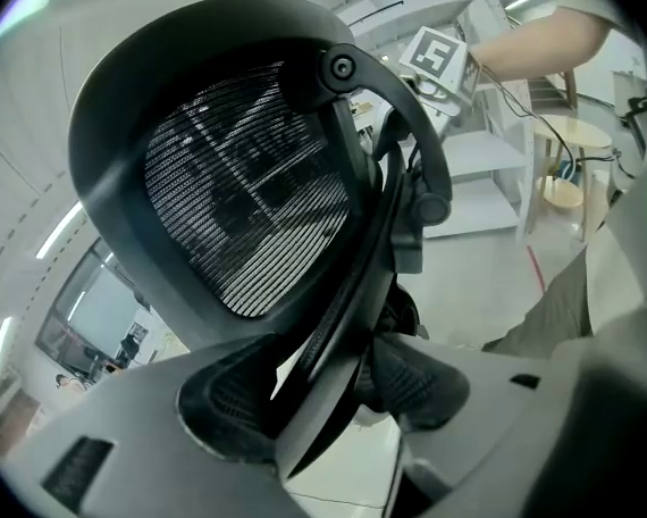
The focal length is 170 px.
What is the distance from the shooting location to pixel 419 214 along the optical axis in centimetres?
15.4

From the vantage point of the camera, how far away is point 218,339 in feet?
0.34

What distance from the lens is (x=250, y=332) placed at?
0.353ft

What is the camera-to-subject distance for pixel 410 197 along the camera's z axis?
15.6 cm

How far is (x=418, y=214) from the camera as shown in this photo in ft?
0.50

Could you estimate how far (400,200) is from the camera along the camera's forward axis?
15.6 centimetres
